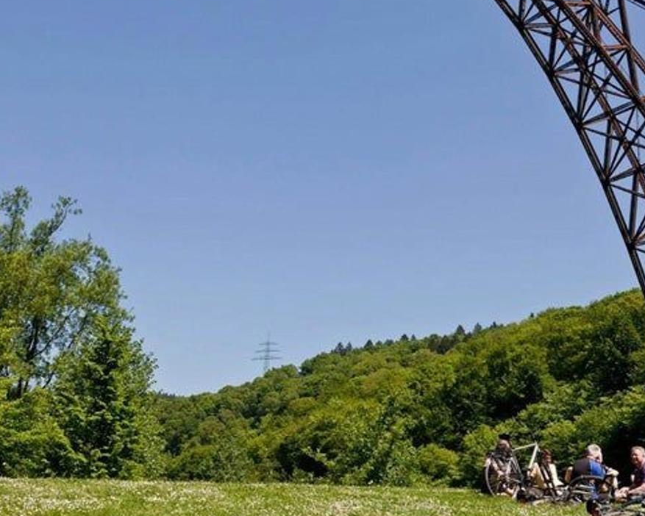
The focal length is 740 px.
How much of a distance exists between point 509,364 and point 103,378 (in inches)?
1029

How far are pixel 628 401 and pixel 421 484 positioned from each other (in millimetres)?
21632

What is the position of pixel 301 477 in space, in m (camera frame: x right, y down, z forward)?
(-2.16, 23.45, 79.37)

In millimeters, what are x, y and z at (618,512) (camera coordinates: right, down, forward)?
(5171, 4444, 12734)

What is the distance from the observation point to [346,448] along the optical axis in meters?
65.6

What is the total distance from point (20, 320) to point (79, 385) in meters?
5.31

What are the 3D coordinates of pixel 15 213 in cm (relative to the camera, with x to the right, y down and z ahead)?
(-1943, -283, 4757)

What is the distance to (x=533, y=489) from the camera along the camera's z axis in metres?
16.4

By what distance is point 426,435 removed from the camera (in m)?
58.2

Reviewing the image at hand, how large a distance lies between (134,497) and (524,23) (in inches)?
952

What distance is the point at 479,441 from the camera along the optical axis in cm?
4430

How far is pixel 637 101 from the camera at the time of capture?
29100 millimetres

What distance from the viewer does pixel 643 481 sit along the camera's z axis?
13418mm

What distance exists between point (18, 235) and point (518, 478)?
129 ft

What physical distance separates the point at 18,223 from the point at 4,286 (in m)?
5.72

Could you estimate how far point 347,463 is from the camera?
58.9 meters

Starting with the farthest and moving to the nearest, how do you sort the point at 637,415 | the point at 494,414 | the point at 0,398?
the point at 494,414 → the point at 0,398 → the point at 637,415

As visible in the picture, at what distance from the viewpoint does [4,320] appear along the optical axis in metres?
39.8

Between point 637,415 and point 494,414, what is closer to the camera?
point 637,415

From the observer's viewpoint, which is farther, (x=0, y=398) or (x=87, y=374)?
(x=87, y=374)

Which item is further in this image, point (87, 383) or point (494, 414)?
point (494, 414)

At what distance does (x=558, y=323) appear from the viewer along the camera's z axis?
175ft

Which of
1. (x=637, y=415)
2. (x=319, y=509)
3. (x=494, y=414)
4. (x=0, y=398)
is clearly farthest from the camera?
(x=494, y=414)
